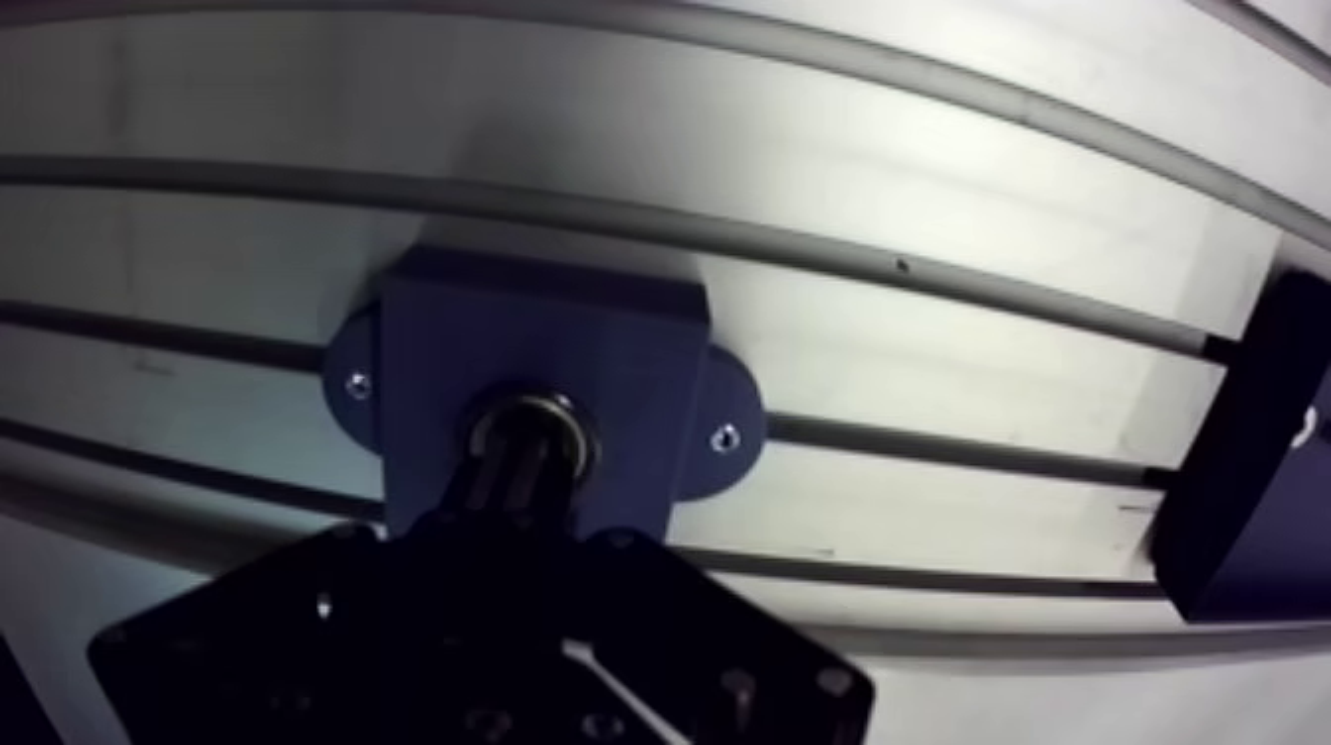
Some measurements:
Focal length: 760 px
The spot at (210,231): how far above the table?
approximately 0 mm
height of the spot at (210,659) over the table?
approximately 110 mm
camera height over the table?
approximately 178 mm
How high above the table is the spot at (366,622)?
approximately 105 mm
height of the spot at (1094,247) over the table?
approximately 0 mm
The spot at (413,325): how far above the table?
approximately 24 mm
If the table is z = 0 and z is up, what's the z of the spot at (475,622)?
approximately 103 mm
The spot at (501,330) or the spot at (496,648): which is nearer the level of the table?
the spot at (501,330)
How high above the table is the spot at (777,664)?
approximately 107 mm
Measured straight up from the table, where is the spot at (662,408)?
approximately 25 mm
